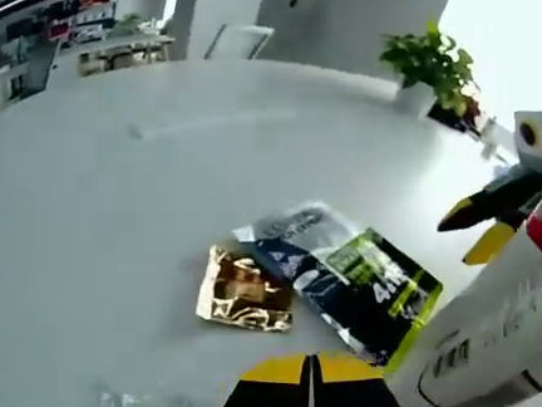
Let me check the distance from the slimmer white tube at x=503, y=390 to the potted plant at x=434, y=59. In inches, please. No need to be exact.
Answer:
37 inches
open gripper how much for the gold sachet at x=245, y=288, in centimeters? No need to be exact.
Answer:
6 centimeters
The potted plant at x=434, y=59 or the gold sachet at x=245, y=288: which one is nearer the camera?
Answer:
the gold sachet
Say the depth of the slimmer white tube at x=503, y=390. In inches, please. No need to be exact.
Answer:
4 inches
